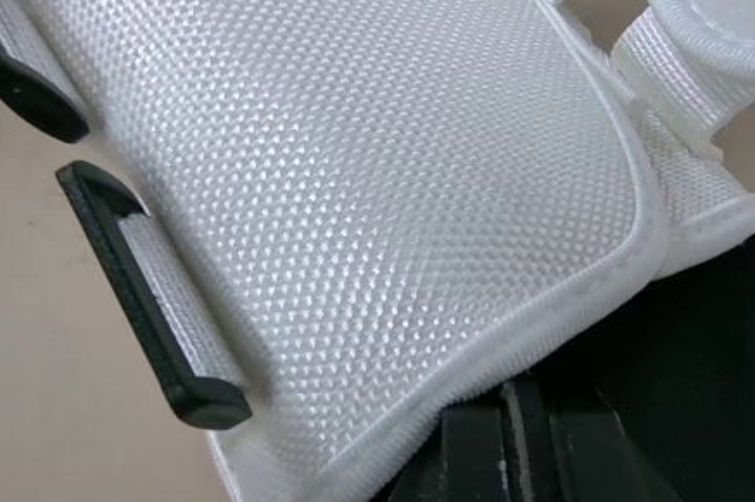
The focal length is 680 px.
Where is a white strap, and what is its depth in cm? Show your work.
Pixel: (697, 99)
Endpoints: (619, 42), (728, 119)
Apparent span = sqrt((728 - 619)^2 + (119 - 42)^2) = 133 px
Actual span: about 2.3 cm
Depth = focal length * actual span / apparent span = 680 * 2.3 / 133 = 11.8 cm
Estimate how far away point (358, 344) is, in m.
0.081
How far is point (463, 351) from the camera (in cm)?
7.9
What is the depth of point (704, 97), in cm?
11.4
